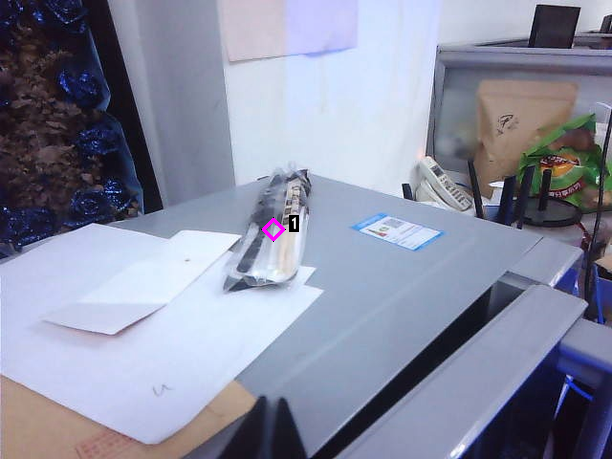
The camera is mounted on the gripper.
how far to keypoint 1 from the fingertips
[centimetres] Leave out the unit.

24.3

